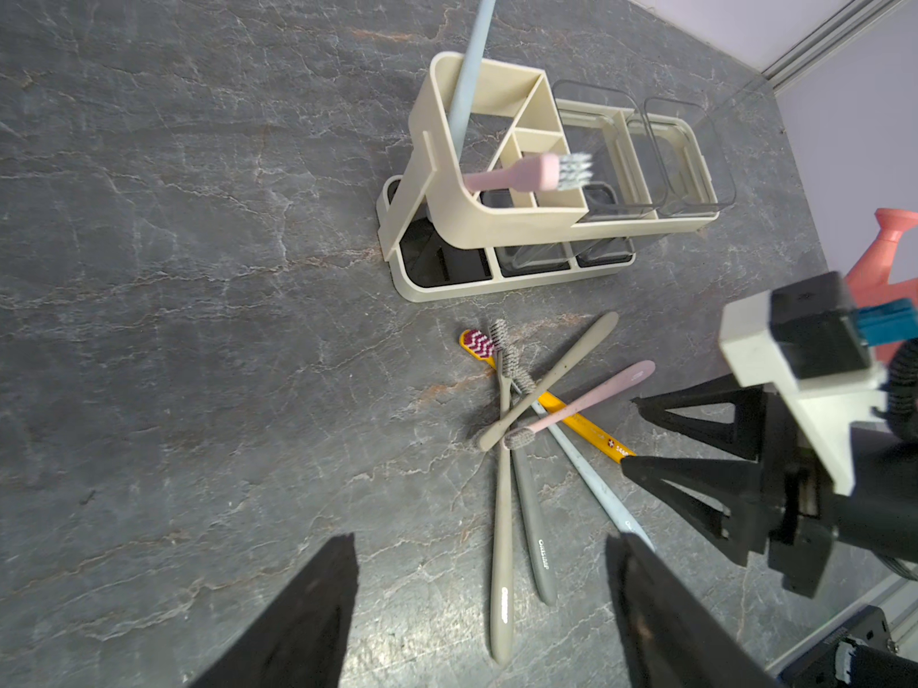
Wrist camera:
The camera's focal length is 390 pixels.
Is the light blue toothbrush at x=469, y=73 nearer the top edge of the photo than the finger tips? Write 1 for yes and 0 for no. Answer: 1.
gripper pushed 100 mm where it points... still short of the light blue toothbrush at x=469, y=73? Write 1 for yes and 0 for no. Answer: 1
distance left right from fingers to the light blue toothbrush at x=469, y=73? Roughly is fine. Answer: Left by 3 mm.
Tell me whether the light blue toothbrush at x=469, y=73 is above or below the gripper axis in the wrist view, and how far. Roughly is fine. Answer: Up by 111 mm.
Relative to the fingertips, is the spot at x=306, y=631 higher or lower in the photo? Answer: Lower.
